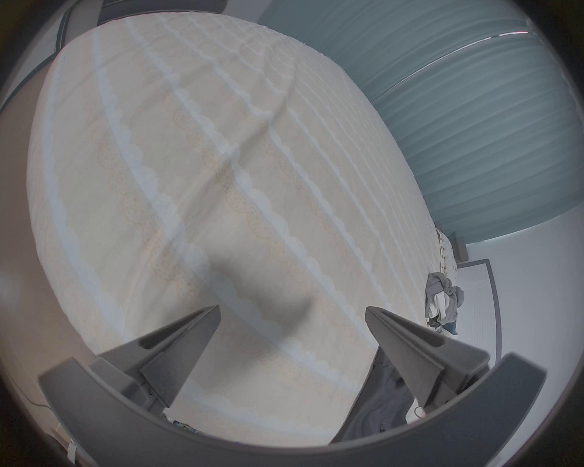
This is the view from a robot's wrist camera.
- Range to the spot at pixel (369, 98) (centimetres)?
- 100.3 centimetres or so.
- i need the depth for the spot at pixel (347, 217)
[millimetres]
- 226 millimetres or so.
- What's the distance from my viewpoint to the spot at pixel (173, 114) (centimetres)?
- Maybe 11.1 centimetres.
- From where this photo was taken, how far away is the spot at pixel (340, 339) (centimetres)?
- Somewhere near 16.5 centimetres.
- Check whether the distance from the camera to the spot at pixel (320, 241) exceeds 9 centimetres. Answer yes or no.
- yes
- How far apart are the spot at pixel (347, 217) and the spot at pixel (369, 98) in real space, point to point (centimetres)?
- 150.1 centimetres
